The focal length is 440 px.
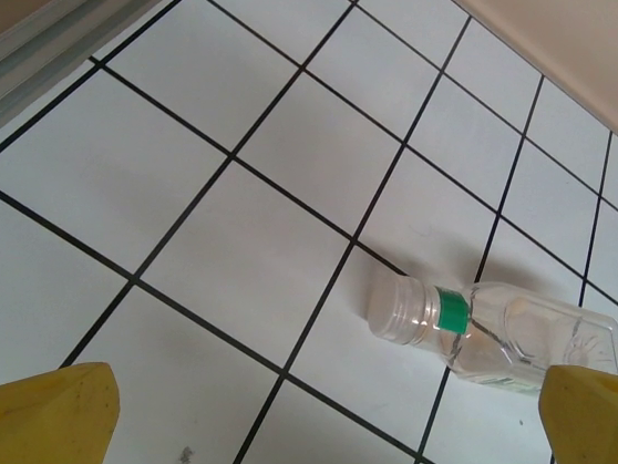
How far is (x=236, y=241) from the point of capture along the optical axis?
27.1 cm

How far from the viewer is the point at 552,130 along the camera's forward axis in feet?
1.40

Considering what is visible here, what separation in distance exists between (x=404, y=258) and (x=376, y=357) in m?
0.07

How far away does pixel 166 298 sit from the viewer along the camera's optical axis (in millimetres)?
246

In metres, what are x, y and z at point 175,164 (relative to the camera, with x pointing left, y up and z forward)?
(0.083, 0.042, 0.274)

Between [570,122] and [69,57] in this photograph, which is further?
[570,122]

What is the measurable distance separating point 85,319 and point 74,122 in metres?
0.12

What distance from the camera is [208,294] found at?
255 mm

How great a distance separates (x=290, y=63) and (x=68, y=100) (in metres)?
0.16

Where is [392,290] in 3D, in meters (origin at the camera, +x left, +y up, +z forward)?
(-0.050, -0.035, 0.259)

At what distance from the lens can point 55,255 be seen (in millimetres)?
234

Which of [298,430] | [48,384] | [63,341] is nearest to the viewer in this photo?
[48,384]

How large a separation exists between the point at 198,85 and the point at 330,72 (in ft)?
0.35

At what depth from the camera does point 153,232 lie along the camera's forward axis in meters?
0.26

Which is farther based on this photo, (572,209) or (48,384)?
(572,209)

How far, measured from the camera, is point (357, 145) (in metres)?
0.33

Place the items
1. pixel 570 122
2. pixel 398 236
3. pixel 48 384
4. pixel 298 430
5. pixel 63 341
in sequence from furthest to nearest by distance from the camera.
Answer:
pixel 570 122 → pixel 398 236 → pixel 298 430 → pixel 63 341 → pixel 48 384

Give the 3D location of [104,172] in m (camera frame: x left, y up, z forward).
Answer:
(0.119, 0.035, 0.257)

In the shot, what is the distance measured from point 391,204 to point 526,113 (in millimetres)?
203

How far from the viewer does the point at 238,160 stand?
0.29 m

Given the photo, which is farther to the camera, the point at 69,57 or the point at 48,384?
the point at 69,57

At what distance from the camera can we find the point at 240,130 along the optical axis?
29.9 cm

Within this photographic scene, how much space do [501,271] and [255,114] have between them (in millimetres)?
222
